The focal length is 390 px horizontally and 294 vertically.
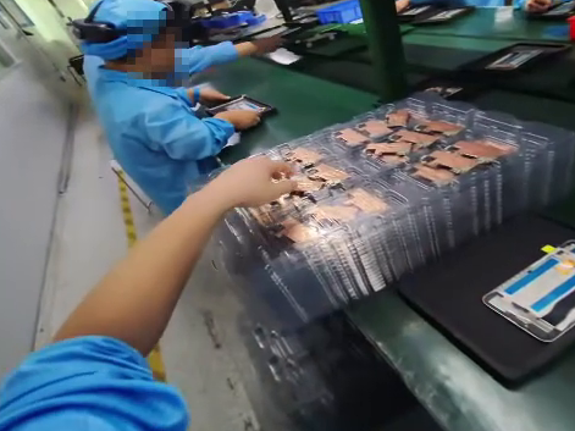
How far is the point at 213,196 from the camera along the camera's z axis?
428 millimetres

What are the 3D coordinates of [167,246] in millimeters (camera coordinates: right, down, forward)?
(-116, 37, 387)

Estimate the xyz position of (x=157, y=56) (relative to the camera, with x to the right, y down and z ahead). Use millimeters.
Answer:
(-305, -489, 826)

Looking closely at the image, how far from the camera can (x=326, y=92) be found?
128.9 cm

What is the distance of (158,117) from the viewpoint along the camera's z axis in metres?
0.858

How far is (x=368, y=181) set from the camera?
527mm

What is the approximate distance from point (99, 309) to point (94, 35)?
81.5cm

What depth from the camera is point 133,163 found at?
1004 mm

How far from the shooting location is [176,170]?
104.7cm

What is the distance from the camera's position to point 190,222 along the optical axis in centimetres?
40.6

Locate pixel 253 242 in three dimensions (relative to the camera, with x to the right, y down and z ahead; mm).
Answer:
(-43, 42, 500)

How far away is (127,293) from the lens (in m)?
0.367

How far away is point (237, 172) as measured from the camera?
0.453m

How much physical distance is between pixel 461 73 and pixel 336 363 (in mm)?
1001
